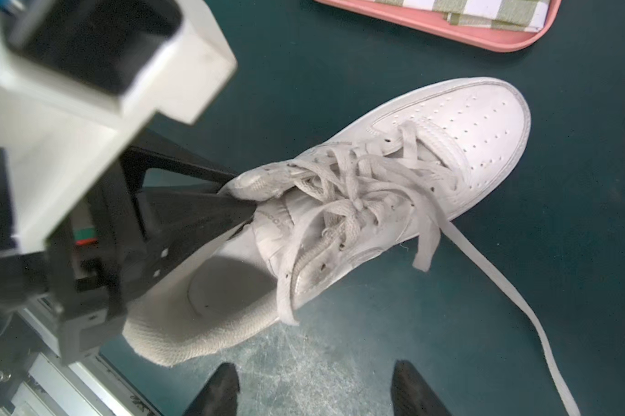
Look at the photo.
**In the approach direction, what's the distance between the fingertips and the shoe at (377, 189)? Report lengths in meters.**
0.104 m

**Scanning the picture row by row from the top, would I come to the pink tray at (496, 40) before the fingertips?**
Yes

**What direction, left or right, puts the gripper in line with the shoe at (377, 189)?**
Right

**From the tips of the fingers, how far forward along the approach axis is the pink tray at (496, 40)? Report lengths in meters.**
0.217 m

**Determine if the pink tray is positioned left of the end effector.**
No

